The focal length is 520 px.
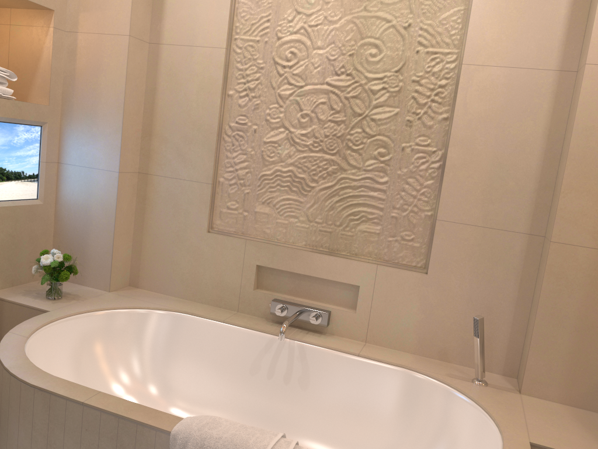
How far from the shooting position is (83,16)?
8.16 ft

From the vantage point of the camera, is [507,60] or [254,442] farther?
[507,60]

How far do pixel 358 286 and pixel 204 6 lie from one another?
1497 millimetres

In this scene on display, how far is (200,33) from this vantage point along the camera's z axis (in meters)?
2.46

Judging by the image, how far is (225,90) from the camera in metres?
2.46

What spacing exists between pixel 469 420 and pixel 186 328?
4.23 ft

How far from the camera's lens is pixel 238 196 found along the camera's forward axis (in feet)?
8.21

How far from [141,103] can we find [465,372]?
1.96 m

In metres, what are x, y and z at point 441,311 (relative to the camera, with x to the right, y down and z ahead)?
(0.61, 0.37, 2.21)

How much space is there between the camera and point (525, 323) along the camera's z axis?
6.92ft

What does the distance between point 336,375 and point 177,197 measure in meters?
1.15

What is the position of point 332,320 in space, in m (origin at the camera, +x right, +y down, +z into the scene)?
(0.15, 0.44, 2.38)

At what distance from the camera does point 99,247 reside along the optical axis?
2.58 m

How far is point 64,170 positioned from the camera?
261 centimetres

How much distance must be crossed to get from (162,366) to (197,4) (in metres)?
1.70

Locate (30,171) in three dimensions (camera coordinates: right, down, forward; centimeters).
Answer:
(-129, -25, 249)

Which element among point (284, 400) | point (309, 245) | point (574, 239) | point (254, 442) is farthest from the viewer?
point (309, 245)

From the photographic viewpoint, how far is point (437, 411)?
2007 millimetres

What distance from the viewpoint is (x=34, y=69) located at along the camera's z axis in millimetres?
2515

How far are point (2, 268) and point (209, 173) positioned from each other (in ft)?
3.44

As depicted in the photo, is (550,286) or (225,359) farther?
(225,359)

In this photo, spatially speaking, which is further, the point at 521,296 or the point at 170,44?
the point at 170,44

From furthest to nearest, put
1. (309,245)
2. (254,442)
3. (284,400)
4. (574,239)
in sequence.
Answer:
1. (309,245)
2. (284,400)
3. (574,239)
4. (254,442)
